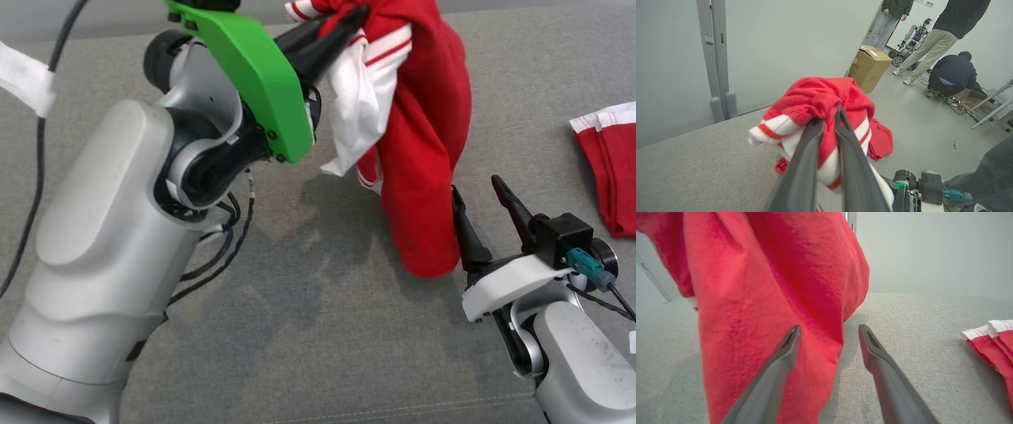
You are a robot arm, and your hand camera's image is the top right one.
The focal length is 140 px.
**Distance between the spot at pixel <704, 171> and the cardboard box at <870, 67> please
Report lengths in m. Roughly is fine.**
1.17 m

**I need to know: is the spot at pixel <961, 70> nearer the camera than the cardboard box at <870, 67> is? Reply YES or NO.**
NO

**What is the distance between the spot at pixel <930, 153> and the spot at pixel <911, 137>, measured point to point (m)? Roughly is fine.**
0.18 m

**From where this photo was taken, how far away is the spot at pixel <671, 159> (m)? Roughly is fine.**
0.26 m

